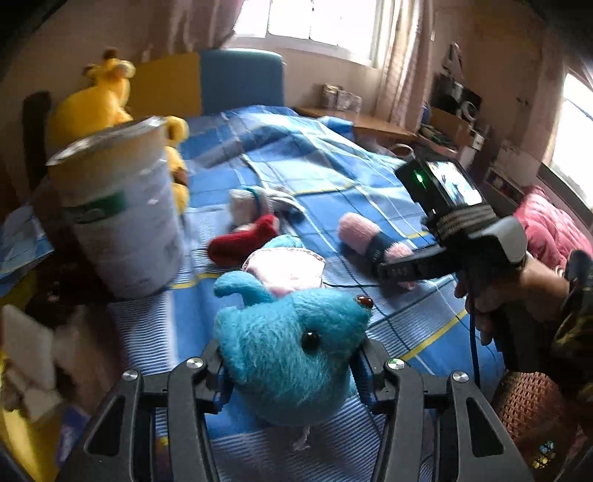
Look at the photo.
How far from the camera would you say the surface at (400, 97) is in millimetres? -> Approx. 1128mm.
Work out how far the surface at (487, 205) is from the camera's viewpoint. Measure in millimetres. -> Approx. 143mm.
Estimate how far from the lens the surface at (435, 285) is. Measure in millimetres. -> Approx. 253mm.
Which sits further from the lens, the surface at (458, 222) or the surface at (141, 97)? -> The surface at (141, 97).
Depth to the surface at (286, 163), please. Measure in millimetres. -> Approx. 472mm.
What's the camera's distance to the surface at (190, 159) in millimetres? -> Approx. 524mm.
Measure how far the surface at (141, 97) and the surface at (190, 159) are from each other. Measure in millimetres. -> Approx. 461mm.
